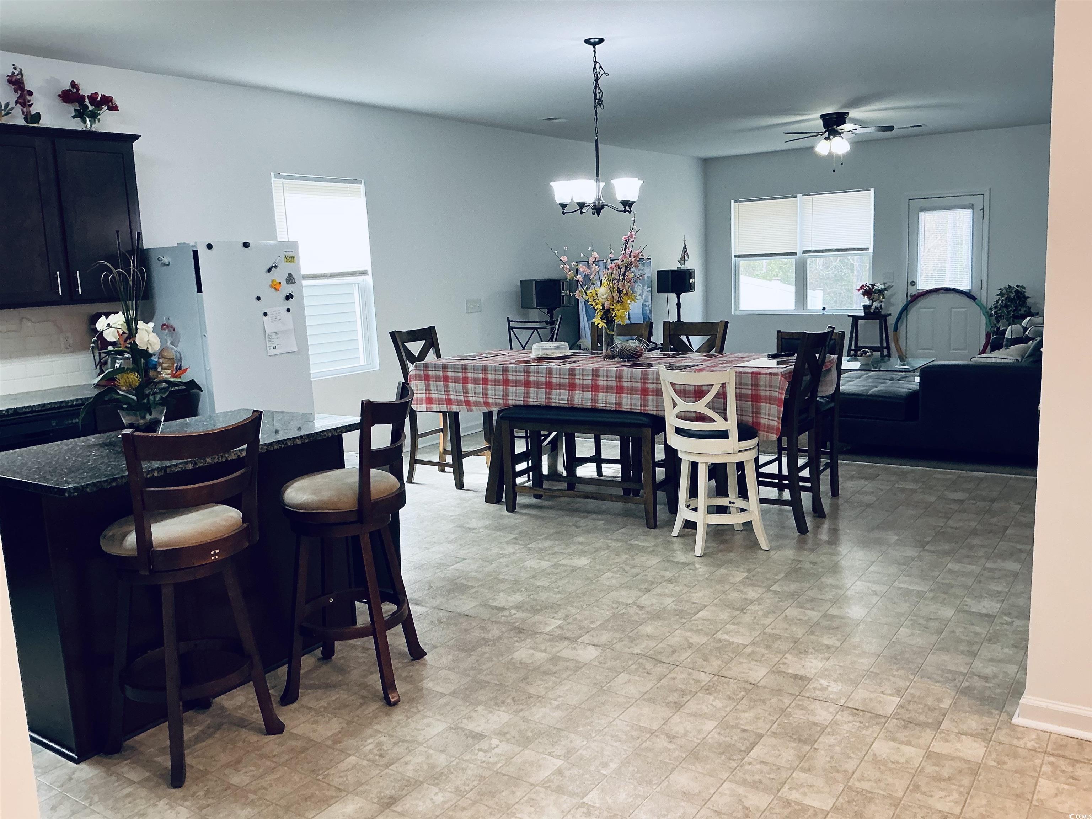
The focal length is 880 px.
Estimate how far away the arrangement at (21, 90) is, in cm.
469.8
